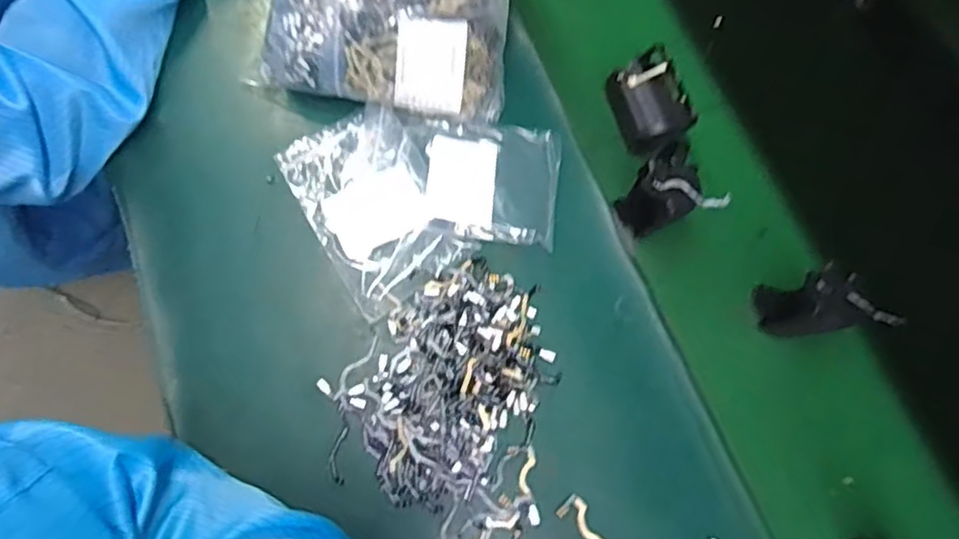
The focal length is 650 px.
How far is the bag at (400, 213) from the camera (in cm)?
48.8
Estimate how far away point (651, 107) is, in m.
0.49
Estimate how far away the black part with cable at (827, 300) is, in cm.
44.0
